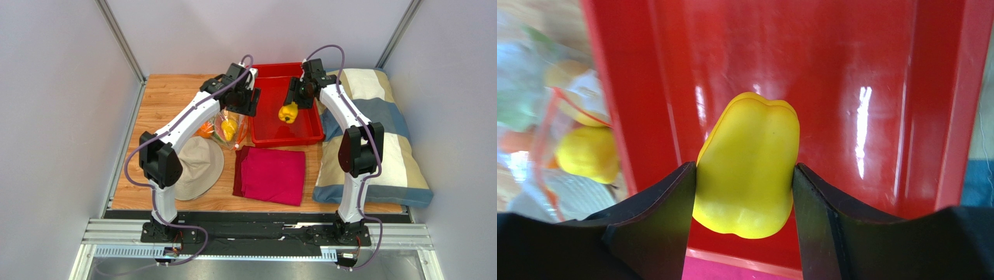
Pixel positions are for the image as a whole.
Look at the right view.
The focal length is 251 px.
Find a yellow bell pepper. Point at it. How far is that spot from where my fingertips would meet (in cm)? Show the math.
Where the fingertips would meet: at (740, 167), depth: about 14.9 cm
Yellow bell pepper: at (748, 165), depth: about 13.7 cm
Forward = object depth - fingertip depth = 13.7 - 14.9 = -1.2 cm
Right of the fingertips: about 0.4 cm
Down from the fingertips: about -0.2 cm
Total distance = sqrt(forward^2 + right^2 + down^2) = sqrt((-1.2)^2 + 0.4^2 + (-0.2)^2) = 1.3 cm
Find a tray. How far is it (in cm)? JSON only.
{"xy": [637, 117], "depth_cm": 27.4}
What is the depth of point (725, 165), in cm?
13.8
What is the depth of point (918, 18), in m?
0.195
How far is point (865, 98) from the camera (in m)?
0.231
